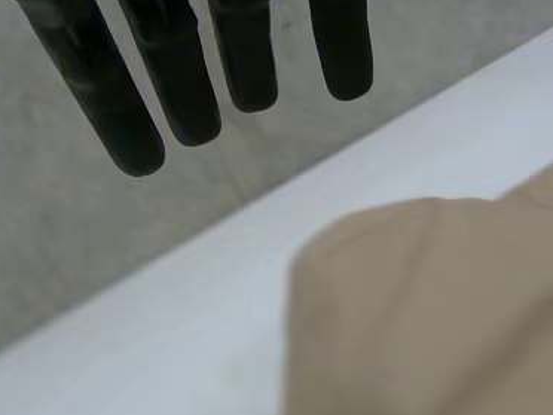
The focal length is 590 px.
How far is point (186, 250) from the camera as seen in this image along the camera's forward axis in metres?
0.679

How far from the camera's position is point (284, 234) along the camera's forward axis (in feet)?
1.992

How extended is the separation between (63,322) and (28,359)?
57 millimetres

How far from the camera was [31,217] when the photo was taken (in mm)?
629

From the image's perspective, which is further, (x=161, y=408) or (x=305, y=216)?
(x=305, y=216)

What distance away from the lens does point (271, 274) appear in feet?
1.768

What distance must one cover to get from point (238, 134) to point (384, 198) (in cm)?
21.7

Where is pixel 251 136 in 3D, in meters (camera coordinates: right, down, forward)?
(-0.027, -0.084, 0.712)

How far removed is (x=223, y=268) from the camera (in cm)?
59.6

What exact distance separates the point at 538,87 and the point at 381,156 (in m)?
0.198

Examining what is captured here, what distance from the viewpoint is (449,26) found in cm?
80.3

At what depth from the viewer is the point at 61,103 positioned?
0.625 m

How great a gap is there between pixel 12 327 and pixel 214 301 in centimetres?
24.2

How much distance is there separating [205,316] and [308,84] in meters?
0.340

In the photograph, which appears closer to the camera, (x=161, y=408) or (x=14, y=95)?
(x=161, y=408)

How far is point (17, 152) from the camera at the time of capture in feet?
2.019

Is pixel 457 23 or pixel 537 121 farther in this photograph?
pixel 457 23

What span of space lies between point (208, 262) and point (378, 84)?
1.101 ft

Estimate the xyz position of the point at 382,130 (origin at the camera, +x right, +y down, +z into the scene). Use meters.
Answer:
(0.141, -0.101, 0.768)

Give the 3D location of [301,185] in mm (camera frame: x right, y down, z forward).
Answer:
(31, -26, 711)

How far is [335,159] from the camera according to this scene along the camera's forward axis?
74.4 cm
